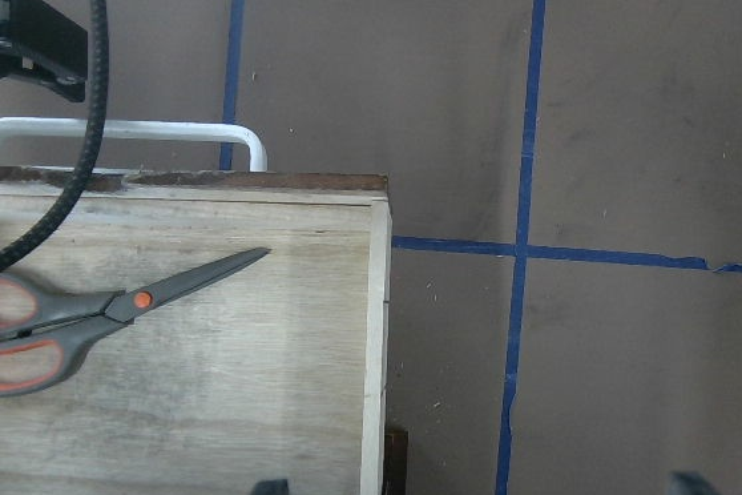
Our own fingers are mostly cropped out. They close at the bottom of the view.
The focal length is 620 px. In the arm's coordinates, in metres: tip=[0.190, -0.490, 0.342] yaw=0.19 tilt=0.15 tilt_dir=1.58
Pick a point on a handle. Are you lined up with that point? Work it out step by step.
Handle: pixel (36, 362)
Where the gripper would land: (437, 356)
Gap right in the picture ≈ -0.249 m
Gap up in the picture ≈ 0.014 m
Picture right, in the arm's axes = (cos(yaw), sin(yaw)) = (cos(0.19), sin(0.19)) = (0.982, 0.189)
Picture up, in the arm's axes = (-sin(yaw), cos(yaw)) = (-0.189, 0.982)
Move = gap right * picture right + gap up * picture up = -0.249 * (0.982, 0.189) + 0.014 * (-0.189, 0.982) = (-0.247, -0.033) m
Goal = tip + move = (0.190, -0.490) + (-0.247, -0.033) = (-0.057, -0.523) m
Length of the move = sqrt((-0.247)^2 + (-0.033)^2) = 0.249 m
Lined up (within 0.02 m)? 0.249 >= 0.02, so no
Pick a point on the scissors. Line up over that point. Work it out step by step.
Scissors: pixel (48, 329)
Where the gripper would land: (437, 356)
Gap right in the picture ≈ -0.240 m
Gap up in the picture ≈ 0.035 m
Picture right, in the arm's axes = (cos(yaw), sin(yaw)) = (cos(0.19), sin(0.19)) = (0.982, 0.189)
Picture up, in the arm's axes = (-sin(yaw), cos(yaw)) = (-0.189, 0.982)
Move = gap right * picture right + gap up * picture up = -0.240 * (0.982, 0.189) + 0.035 * (-0.189, 0.982) = (-0.242, -0.011) m
Goal = tip + move = (0.190, -0.490) + (-0.242, -0.011) = (-0.052, -0.501) m
Length of the move = sqrt((-0.242)^2 + (-0.011)^2) = 0.242 m
Lined up to begin with (within 0.02 m)? 0.242 >= 0.02, so no
